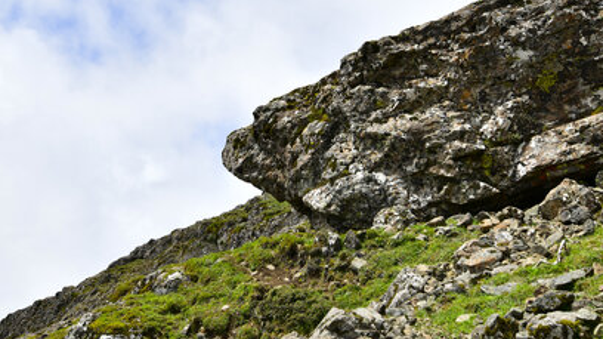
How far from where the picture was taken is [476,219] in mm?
22110

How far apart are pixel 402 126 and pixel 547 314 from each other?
15.2 m

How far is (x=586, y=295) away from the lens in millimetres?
12082

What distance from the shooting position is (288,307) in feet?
62.9

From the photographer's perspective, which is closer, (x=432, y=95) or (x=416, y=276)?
(x=416, y=276)

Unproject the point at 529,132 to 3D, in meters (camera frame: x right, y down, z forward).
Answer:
(10.42, -1.73, 22.86)

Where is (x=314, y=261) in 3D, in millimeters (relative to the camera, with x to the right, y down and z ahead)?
(590, 4328, 23923)

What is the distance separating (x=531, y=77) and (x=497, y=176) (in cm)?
511

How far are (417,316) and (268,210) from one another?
45.0 meters

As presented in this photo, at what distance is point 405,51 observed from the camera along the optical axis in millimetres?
27200

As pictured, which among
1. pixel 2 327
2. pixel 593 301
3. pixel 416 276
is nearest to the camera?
pixel 593 301

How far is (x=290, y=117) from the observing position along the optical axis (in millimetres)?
30808

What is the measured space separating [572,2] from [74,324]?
28232mm

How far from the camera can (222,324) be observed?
20604 millimetres

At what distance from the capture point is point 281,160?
30.7m

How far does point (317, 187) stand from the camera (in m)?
27.8

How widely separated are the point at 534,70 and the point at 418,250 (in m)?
10.5

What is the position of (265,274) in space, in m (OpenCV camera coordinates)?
(-1.89, 5.41, 26.04)

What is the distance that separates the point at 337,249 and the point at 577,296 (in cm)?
1293

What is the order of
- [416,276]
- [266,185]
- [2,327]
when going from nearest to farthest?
[416,276]
[266,185]
[2,327]

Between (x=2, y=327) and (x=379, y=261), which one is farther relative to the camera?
(x=2, y=327)

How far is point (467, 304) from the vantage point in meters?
14.2

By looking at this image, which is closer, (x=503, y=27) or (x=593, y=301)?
(x=593, y=301)
